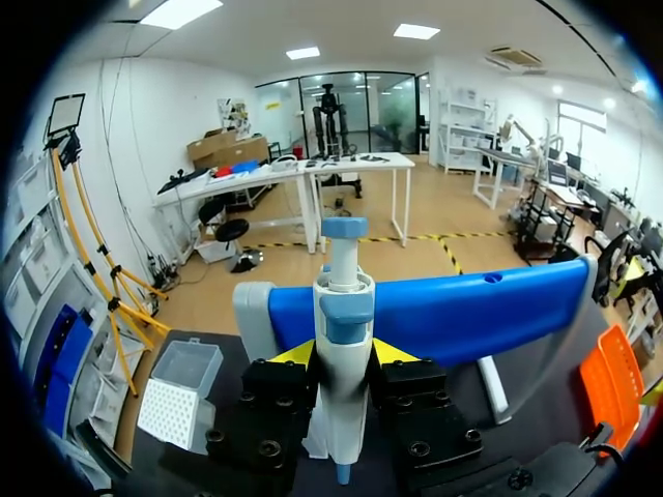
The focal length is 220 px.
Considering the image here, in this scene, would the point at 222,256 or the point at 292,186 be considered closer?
the point at 222,256

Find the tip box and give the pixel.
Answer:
[176, 399]

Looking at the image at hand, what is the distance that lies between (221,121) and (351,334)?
430.7cm

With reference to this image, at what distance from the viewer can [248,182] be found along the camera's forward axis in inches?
58.06

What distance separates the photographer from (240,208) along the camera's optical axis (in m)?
2.916

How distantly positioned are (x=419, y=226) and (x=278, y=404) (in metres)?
2.278

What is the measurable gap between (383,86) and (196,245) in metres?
5.226

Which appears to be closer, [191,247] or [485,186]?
[191,247]

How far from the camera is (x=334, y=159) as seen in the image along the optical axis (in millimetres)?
1618

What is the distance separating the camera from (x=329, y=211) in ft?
8.458

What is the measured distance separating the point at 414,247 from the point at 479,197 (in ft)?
5.937

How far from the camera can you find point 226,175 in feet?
5.170

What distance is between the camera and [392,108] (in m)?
4.396

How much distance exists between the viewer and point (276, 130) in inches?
185.13

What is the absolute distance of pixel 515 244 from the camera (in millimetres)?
1750

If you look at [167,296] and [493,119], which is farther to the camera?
[493,119]

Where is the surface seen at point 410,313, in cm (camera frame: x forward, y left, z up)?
(11.3, -3.7, -2.9)

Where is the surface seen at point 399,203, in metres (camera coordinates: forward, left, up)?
(2.648, -0.714, 0.701)
